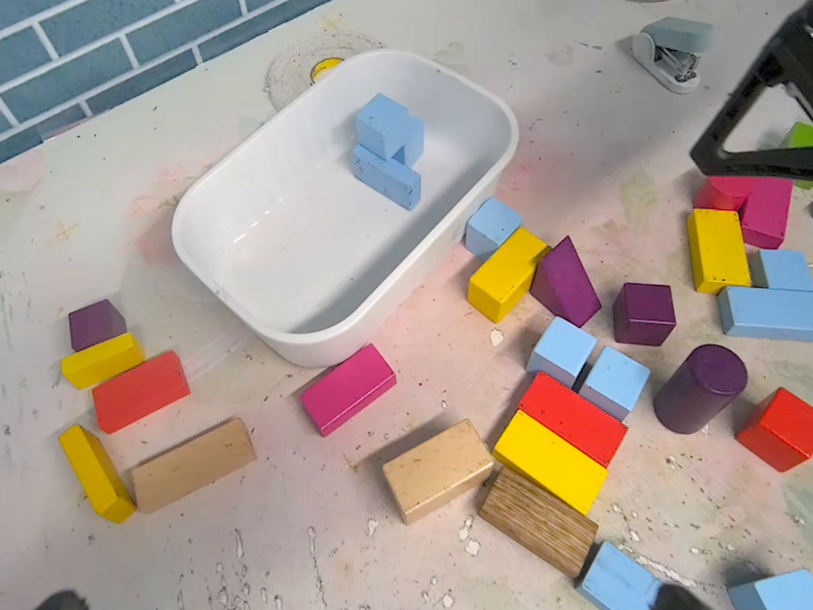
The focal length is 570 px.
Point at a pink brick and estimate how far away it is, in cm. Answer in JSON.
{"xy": [358, 381], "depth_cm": 37.3}
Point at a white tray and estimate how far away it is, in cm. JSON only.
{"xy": [307, 251], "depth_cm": 44.2}
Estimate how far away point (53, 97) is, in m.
0.539
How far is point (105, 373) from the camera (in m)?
0.403
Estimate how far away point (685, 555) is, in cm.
31.8
